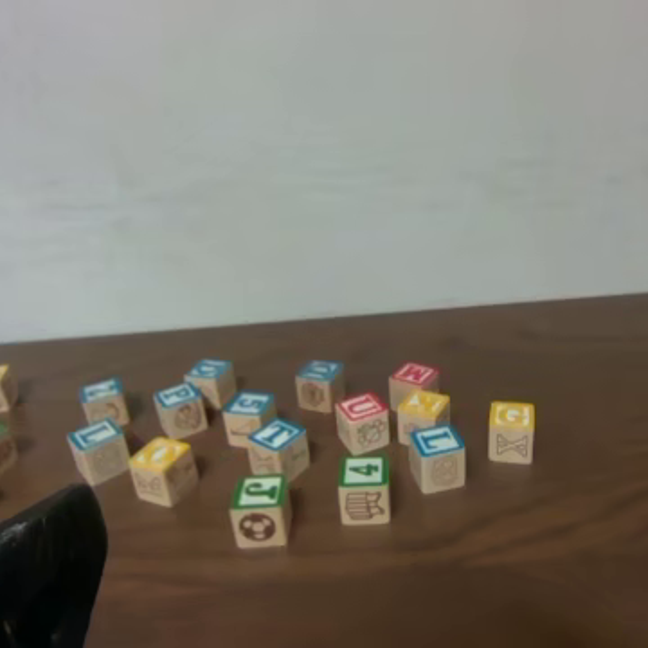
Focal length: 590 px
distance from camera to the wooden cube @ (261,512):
13.3 in
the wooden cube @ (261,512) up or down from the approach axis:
down
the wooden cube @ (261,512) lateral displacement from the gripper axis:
2.9 in to the left
